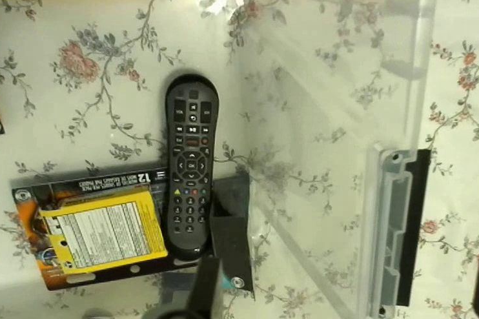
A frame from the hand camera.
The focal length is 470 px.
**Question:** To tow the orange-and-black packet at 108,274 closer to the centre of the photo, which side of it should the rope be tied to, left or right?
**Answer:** right

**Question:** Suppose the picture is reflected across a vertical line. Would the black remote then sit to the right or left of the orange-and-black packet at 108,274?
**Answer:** left

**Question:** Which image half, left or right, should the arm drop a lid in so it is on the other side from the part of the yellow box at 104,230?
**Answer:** right

